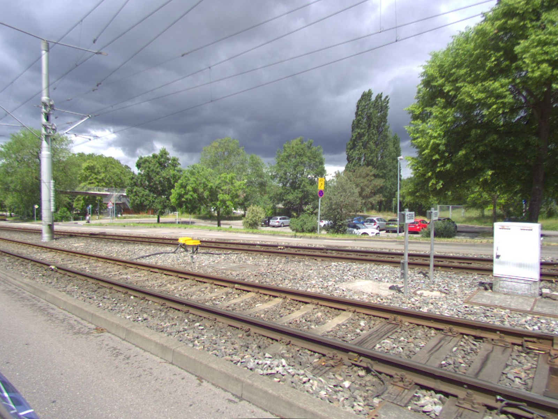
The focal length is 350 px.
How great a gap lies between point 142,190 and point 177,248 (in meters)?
44.0

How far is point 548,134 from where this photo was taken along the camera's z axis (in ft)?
47.4

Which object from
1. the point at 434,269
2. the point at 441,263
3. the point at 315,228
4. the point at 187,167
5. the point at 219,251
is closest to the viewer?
the point at 434,269

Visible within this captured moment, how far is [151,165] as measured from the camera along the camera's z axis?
177 ft

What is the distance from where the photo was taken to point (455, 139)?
15.5m

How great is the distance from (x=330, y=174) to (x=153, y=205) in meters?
28.2

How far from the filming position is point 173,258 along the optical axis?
409 inches

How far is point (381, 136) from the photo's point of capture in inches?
2567

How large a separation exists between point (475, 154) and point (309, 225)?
18.0 metres

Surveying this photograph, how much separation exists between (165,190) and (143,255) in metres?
45.8

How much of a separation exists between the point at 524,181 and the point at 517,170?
1.33 meters

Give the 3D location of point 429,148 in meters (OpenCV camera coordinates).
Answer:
(6.46, -2.56, 15.08)

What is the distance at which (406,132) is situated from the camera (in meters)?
16.4

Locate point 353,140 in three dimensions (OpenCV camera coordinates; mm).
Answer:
(12768, -11434, 59860)

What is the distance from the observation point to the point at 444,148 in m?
14.7

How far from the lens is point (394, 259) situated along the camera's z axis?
392 inches

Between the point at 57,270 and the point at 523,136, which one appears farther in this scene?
the point at 523,136

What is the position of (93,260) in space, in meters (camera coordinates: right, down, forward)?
(-5.85, 1.57, 10.91)

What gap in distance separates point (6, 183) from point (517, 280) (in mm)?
77627

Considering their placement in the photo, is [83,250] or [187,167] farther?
[187,167]

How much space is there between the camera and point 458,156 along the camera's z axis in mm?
14498

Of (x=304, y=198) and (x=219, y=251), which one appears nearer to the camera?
(x=219, y=251)

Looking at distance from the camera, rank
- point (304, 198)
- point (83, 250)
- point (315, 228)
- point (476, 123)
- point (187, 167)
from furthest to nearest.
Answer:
point (304, 198)
point (187, 167)
point (315, 228)
point (476, 123)
point (83, 250)
